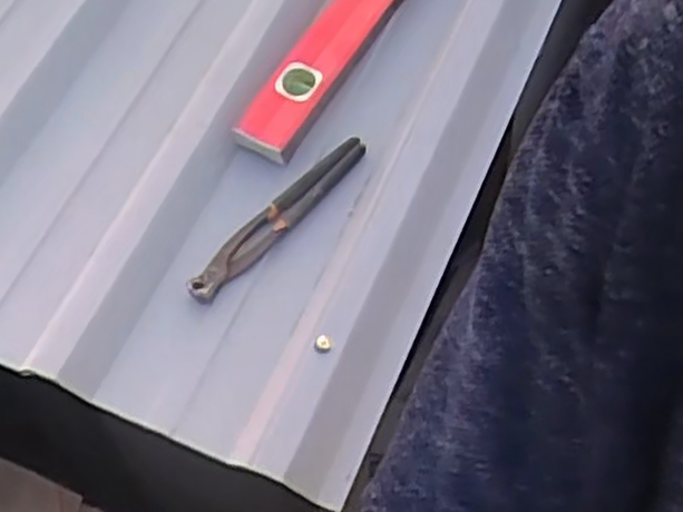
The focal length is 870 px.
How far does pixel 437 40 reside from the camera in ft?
2.878

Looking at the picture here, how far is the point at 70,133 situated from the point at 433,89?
46.9 centimetres

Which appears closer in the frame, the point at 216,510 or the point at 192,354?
the point at 192,354

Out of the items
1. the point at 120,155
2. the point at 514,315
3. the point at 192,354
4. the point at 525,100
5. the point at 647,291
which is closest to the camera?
the point at 647,291

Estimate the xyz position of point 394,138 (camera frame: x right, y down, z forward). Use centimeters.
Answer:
(5.1, -11.3, 83.2)

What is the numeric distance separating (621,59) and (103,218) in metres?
0.935

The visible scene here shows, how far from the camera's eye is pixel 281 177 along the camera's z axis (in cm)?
83.1

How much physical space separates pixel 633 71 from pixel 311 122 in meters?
0.620

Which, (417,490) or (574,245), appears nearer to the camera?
(574,245)

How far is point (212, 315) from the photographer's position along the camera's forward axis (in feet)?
2.571

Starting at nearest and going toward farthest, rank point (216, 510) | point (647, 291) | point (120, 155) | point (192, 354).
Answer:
point (647, 291) < point (192, 354) < point (120, 155) < point (216, 510)

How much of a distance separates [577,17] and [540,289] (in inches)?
27.65

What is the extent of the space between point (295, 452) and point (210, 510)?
4.192 feet

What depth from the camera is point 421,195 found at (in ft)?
2.637

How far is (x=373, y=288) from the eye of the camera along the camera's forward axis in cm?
76.7

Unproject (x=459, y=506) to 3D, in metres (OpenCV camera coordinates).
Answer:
(0.046, 0.097, 0.335)

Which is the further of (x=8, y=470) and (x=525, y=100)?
(x=8, y=470)

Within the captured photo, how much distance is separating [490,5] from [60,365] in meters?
0.548

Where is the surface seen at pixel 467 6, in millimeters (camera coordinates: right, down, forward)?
(130, -258, 895)

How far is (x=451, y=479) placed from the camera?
13.12 inches

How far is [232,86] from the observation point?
0.889m

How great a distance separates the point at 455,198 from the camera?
0.813 m

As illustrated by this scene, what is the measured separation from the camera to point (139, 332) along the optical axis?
0.775 meters
